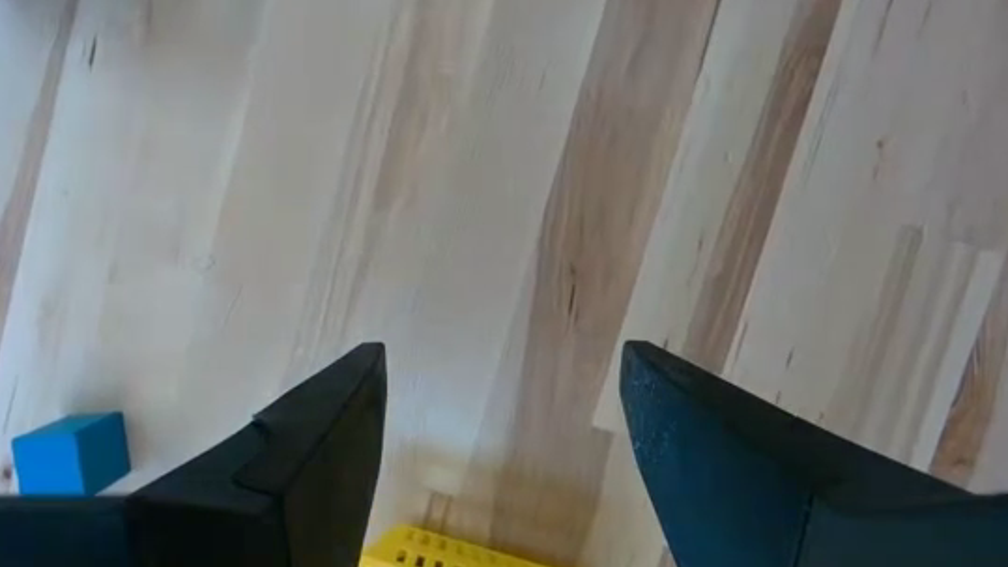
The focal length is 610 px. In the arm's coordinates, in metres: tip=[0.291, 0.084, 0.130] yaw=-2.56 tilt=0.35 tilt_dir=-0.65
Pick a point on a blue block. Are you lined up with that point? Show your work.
Blue block: at (72, 455)
Spot straight below the gripper: (524, 306)
Error right in the image ≈ -0.185 m
Error up in the image ≈ -0.061 m
Image right, in the arm's axes = (cos(yaw), sin(yaw)) = (cos(-2.56), sin(-2.56)) = (-0.836, -0.549)
Image up, in the arm's axes = (-sin(yaw), cos(yaw)) = (0.549, -0.836)
Move = error right × image right + error up × image up = -0.185 × (-0.836, -0.549) + (-0.061) × (0.549, -0.836) = (0.121, 0.153) m
Goal = tip + move = (0.291, 0.084) + (0.121, 0.153) = (0.412, 0.237) m
Distance to move = √(0.121² + 0.153²) = 0.195 m
Lined up (within 0.02 m)? 0.195 ≥ 0.02, so no
